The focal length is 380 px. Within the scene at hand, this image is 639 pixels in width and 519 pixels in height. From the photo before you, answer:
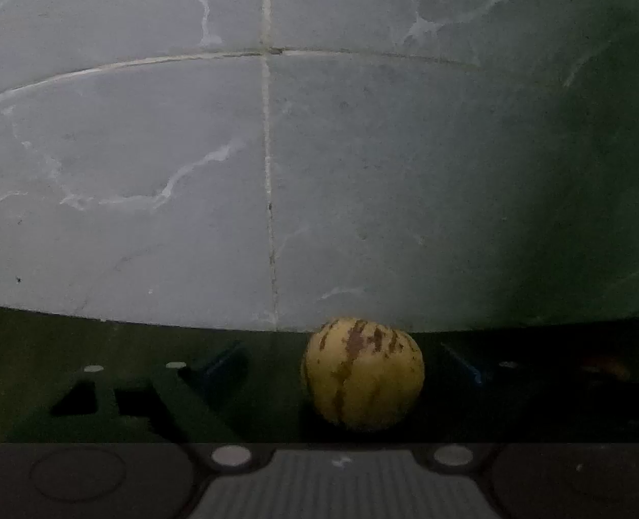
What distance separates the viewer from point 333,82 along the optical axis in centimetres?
11.8

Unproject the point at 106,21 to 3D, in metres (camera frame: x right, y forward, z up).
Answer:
(-0.075, 0.096, 0.081)

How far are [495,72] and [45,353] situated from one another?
26.7 centimetres

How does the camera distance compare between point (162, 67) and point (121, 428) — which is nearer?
point (121, 428)

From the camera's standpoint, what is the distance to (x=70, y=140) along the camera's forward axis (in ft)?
0.415

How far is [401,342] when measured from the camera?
0.142m

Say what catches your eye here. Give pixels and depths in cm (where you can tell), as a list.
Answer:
- dark table (7,338)
- grey marbled tile wall (262,155): 13.7 cm

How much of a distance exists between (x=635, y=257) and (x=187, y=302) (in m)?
0.270

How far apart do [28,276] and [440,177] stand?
0.234m

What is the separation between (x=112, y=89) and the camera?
115mm

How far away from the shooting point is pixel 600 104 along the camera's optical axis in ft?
0.379

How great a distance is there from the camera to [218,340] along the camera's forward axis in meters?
0.199

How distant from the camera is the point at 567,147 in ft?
0.431

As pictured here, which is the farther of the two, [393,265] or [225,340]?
[225,340]

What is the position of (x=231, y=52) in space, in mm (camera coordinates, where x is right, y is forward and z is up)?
(-30, 109, 68)

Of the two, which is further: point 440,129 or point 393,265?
point 393,265

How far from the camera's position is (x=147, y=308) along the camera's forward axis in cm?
19.6

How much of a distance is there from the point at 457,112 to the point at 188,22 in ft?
0.327
